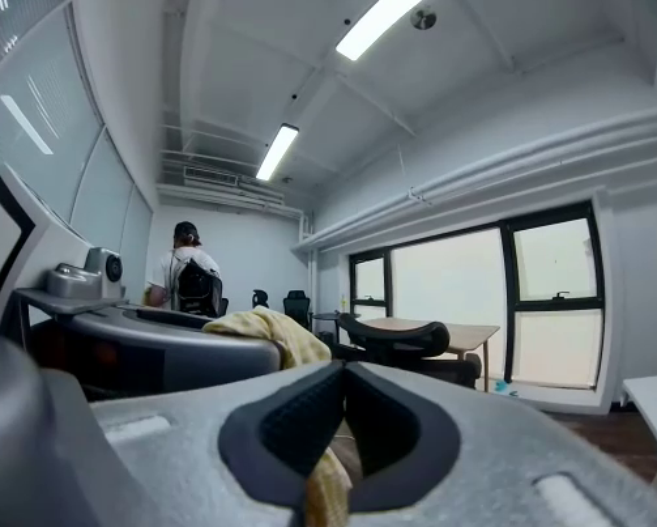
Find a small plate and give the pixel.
No small plate visible.
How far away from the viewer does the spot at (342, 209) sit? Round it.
3.8 meters.
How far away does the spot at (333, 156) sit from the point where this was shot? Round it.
3.4 meters.
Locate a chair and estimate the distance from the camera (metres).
(401, 334), 0.5 meters
